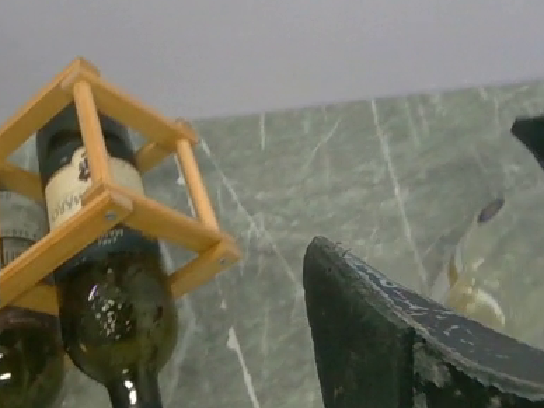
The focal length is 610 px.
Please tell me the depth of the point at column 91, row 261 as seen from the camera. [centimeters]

Maybe 36.9 centimeters.

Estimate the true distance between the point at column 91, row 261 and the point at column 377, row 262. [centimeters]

roughly 34.7 centimeters

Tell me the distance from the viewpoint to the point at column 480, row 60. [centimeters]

Looks like 83.3 centimeters.

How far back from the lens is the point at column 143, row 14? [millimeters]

Roughly 599 millimeters from the viewpoint.

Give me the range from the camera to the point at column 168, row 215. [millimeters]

That's 373 millimeters.

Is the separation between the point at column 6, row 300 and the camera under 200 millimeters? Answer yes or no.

No

